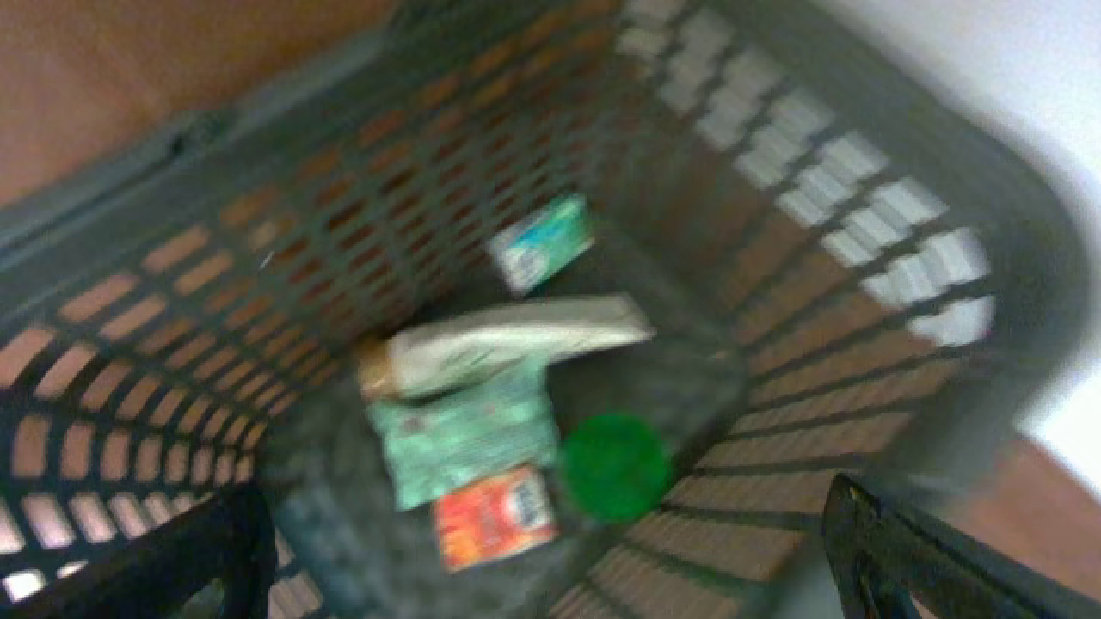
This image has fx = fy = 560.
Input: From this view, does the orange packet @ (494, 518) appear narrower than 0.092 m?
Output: yes
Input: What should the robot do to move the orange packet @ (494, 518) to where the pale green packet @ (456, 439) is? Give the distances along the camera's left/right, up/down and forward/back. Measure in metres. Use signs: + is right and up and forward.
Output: (-0.028, +0.053, +0.011)
